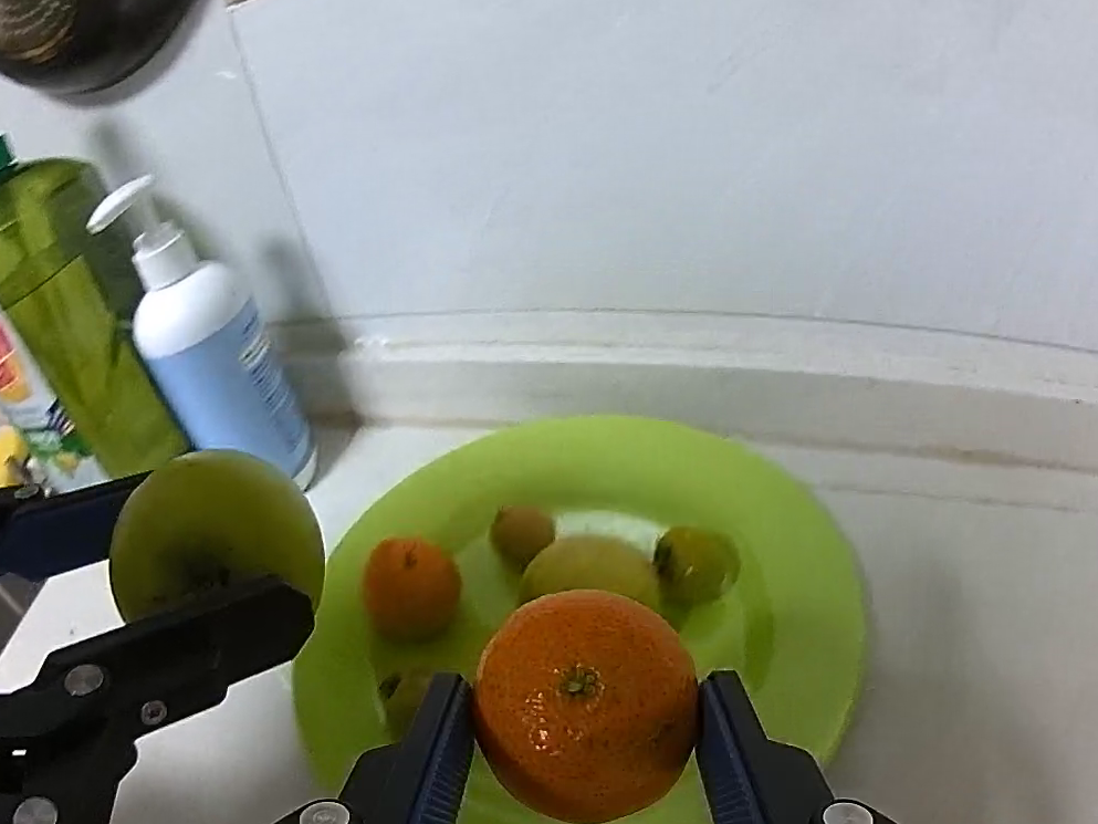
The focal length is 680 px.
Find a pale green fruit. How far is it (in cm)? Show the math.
Location: (592, 570)
Edges: (528, 565), (657, 575)
Span in pixels = √((657 - 528)² + (575 - 565)²) = 129 px
Actual span ≈ 4.5 cm
Depth = focal length × actual span / span in pixels = 680 × 4.5 / 129 = 23.7 cm
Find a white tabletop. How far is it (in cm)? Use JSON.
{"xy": [1073, 630], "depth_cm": 22.9}
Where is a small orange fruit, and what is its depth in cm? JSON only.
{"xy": [411, 586], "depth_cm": 24.9}
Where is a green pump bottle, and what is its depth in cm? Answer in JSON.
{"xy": [44, 310], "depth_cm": 23.6}
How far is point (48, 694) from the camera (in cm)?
7.6
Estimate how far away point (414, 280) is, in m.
0.326
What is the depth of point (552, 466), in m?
0.315
